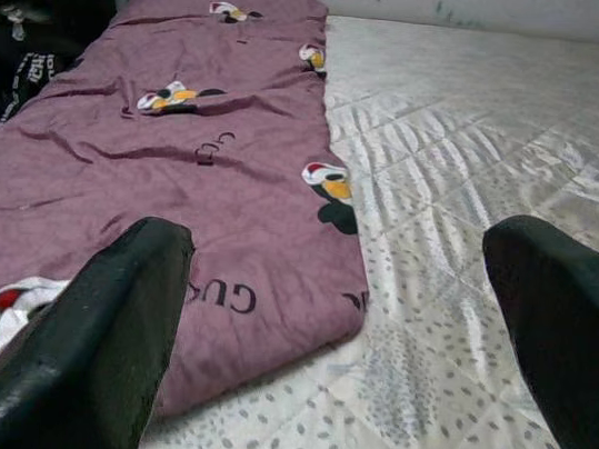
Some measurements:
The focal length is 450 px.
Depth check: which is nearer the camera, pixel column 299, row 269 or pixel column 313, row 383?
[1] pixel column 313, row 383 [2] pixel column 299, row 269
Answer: [1] pixel column 313, row 383
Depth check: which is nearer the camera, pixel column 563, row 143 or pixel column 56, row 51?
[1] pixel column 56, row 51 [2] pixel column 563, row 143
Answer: [2] pixel column 563, row 143
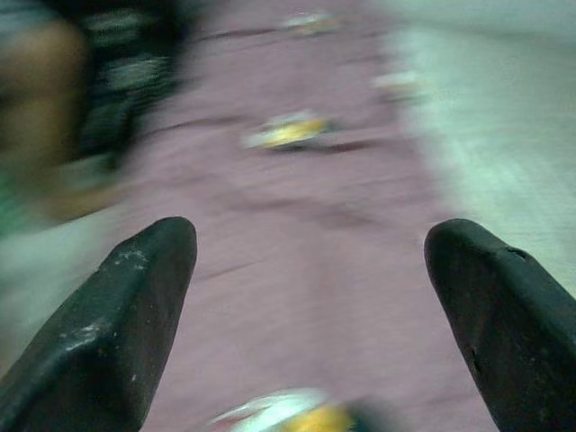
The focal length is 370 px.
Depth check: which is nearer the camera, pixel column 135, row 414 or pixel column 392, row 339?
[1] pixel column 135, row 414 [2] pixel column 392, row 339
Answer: [1] pixel column 135, row 414
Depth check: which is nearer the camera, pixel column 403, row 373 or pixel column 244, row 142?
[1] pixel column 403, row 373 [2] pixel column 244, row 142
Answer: [1] pixel column 403, row 373
